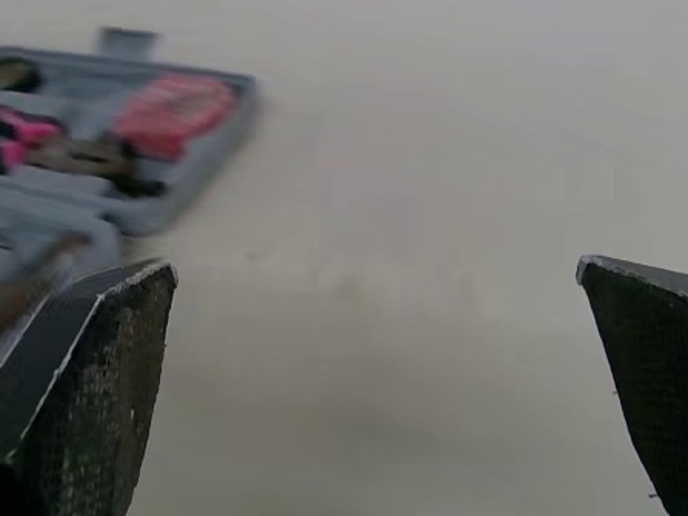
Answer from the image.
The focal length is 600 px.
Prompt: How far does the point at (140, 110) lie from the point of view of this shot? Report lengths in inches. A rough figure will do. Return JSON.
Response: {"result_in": 12}

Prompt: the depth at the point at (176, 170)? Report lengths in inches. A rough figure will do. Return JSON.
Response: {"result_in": 10}

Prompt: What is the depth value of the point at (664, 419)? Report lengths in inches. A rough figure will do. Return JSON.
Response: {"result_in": 3}

